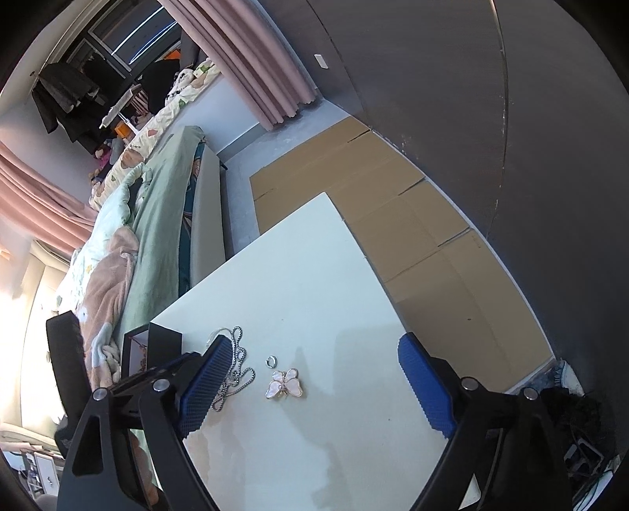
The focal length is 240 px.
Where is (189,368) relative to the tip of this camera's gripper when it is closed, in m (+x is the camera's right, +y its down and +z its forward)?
(-0.051, 0.003, -0.047)

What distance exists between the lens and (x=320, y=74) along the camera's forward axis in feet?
3.461

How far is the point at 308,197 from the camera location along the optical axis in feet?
3.264

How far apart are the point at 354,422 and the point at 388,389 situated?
41mm

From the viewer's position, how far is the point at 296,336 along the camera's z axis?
9.21 inches

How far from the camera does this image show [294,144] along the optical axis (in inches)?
49.45

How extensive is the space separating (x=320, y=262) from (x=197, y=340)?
205 mm

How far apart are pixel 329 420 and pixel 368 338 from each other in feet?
0.267

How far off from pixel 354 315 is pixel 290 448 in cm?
14.4

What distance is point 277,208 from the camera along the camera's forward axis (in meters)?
1.060

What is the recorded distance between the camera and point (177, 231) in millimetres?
704

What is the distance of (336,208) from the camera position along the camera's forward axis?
27.7 centimetres

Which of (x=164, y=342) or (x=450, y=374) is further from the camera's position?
(x=164, y=342)

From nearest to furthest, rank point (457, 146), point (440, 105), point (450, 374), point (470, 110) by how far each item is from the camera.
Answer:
1. point (450, 374)
2. point (470, 110)
3. point (440, 105)
4. point (457, 146)

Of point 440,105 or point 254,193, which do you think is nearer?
point 440,105

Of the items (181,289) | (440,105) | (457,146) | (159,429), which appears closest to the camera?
(159,429)

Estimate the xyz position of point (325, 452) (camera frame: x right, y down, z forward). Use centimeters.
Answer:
(1.0, 16.1, 16.8)

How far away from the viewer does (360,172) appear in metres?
0.923

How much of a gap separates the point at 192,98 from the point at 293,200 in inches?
42.28

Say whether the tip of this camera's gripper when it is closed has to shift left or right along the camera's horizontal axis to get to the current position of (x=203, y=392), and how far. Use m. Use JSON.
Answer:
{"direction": "left", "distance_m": 0.045}

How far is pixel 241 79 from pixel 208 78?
0.257 m

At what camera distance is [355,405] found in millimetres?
177

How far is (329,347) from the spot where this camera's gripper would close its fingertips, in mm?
91

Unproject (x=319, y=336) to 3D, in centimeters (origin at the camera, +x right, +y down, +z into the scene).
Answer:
(0.5, 6.3, 22.2)

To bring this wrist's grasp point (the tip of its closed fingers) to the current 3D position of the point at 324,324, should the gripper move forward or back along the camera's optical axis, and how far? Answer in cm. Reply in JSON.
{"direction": "forward", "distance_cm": 9.6}

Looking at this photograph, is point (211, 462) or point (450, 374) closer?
point (450, 374)

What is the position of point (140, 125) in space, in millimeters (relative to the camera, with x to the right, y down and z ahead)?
(-1474, -1221, 1373)
